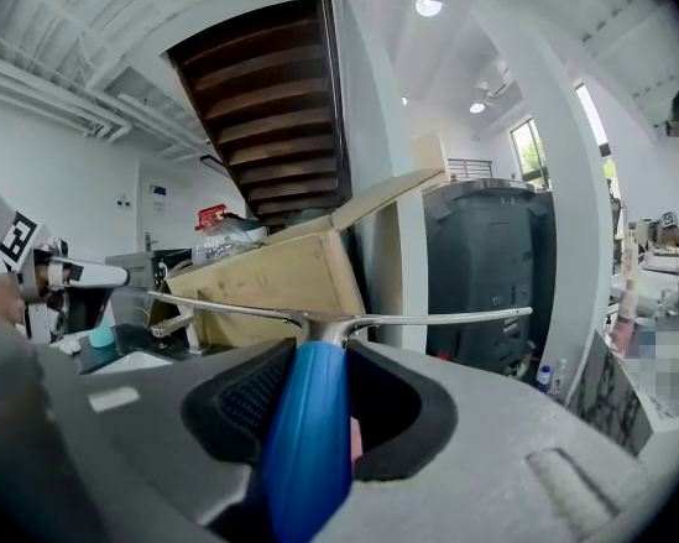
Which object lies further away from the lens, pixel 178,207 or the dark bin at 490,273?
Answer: pixel 178,207
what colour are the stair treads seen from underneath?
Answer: dark brown
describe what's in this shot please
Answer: A wrist or gripper camera view of a cluttered white room, with a blue-handled metal tool in the gripper, an open cardboard box, a large dark bin and the underside of a staircase.
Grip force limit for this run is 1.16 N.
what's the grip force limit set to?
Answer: The grip force limit is 1.16 N.
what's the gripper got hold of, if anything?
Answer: a blue-handled tool with a T-shaped metal end
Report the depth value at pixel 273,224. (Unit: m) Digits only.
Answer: 2.48
